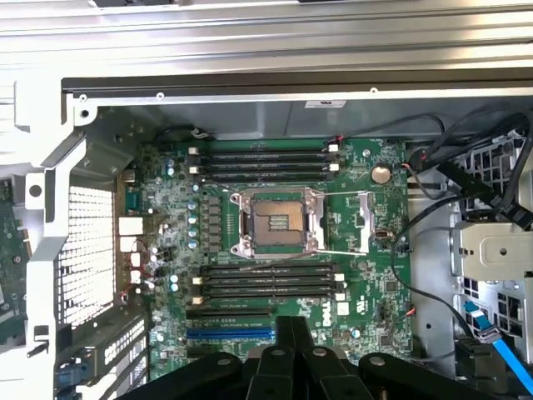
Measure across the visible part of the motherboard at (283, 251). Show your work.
Physical size ≈ 28.5 cm
Opposite edges: (124, 262), (391, 244)
Size in pixels = √((391 - 124)² + (262 - 244)²) = 268 px
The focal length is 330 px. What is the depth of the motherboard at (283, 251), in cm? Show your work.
Distance from the camera = focal length · physical size / size in pixels = 330 · 28.5 / 268 = 35.1 cm
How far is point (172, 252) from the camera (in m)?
0.36
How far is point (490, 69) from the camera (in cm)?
21.0
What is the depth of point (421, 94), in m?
0.21
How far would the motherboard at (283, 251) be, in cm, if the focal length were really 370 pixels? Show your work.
Distance from the camera = focal length · physical size / size in pixels = 370 · 28.5 / 268 = 39.3 cm
